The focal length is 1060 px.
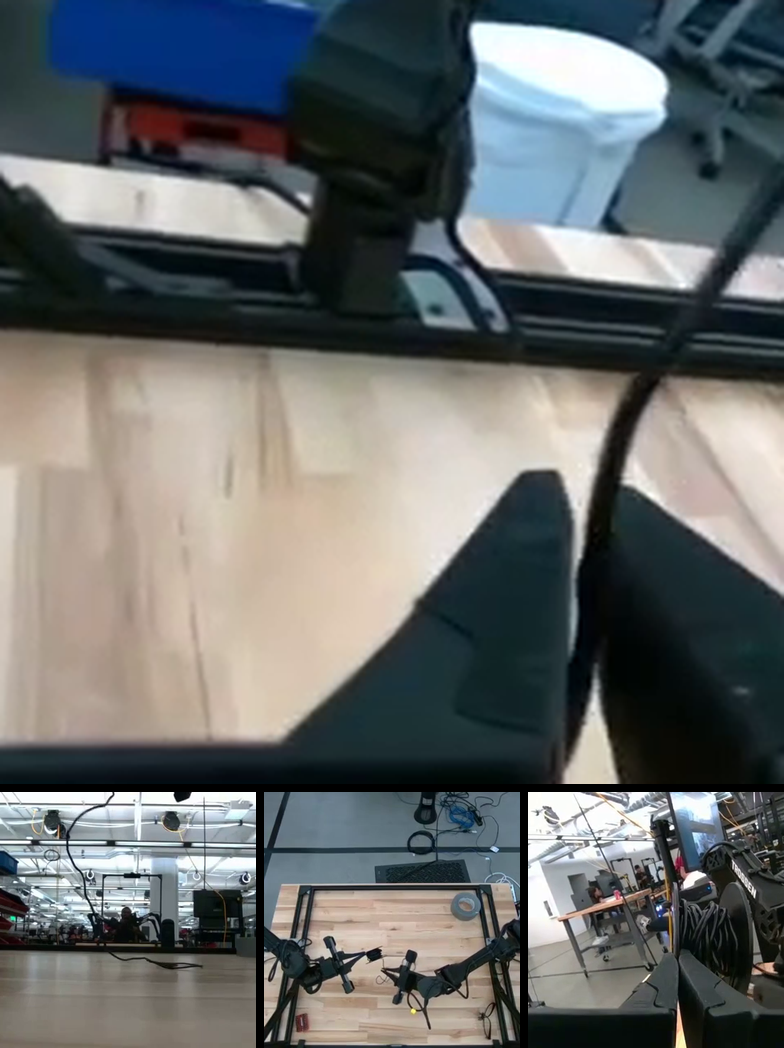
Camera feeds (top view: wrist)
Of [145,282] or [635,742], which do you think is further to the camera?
[145,282]

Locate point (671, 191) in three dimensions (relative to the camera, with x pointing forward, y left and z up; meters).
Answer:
(3.198, -0.869, 0.624)

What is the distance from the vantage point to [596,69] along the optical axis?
1.742m

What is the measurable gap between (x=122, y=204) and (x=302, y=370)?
0.173m

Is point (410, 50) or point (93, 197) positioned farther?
point (93, 197)

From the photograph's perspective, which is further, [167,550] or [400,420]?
[400,420]

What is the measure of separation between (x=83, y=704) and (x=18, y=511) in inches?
3.57

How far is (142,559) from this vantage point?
399 millimetres

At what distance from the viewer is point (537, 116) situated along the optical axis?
1.611m

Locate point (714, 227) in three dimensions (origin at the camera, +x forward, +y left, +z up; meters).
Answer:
(3.021, -0.947, 0.485)

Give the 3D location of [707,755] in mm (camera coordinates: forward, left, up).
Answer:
(67, -20, -23)

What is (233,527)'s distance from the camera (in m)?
0.425

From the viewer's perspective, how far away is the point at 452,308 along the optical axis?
56.3 cm

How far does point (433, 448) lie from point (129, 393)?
0.456ft

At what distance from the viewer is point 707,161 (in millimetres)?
3374

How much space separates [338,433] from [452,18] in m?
0.195

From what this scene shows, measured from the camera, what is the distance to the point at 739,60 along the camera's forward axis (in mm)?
3394

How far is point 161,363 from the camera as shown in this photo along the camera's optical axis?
0.502m

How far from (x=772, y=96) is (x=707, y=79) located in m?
0.568

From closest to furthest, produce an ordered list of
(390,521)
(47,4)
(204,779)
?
(204,779) → (390,521) → (47,4)

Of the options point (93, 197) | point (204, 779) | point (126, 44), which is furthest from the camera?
point (126, 44)

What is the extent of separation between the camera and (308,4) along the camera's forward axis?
74.60 inches

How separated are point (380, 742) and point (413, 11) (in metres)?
0.447
